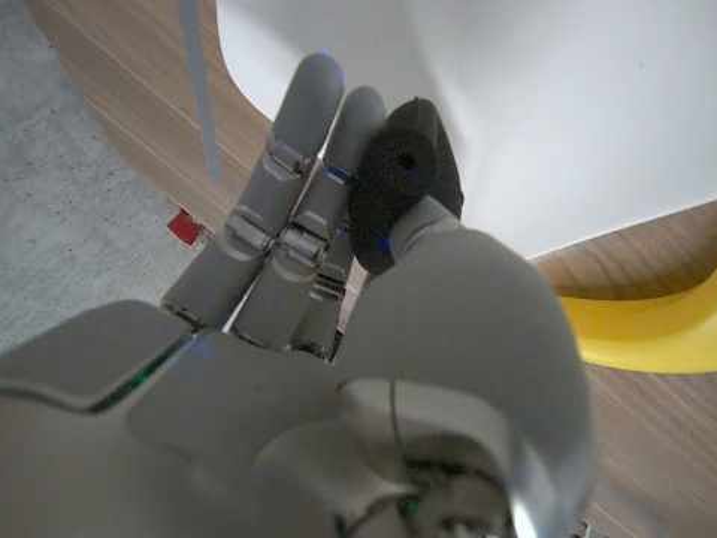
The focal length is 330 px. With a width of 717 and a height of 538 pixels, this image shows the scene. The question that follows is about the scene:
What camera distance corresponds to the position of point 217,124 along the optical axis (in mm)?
316

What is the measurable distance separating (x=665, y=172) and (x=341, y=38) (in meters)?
0.148

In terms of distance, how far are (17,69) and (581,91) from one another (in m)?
0.565

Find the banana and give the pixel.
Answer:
(707, 313)

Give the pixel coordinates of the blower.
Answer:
(405, 177)

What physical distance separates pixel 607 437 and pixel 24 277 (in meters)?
0.921

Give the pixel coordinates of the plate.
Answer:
[610, 103]

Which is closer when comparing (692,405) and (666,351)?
(666,351)

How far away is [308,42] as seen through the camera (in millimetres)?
177

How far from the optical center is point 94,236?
717mm

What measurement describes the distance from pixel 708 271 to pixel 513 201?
0.094 m

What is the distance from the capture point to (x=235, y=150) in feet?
1.097

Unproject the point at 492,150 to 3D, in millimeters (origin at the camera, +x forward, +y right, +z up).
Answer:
(158, 64, 52)

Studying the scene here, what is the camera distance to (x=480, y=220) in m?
0.192

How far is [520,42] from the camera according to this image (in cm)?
12.2

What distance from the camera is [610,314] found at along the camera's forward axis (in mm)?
191

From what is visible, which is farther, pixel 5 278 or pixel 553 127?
pixel 5 278

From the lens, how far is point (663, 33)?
9.9cm

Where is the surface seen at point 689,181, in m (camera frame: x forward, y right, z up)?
(0.120, 0.121, 0.029)

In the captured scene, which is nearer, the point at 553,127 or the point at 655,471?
the point at 553,127
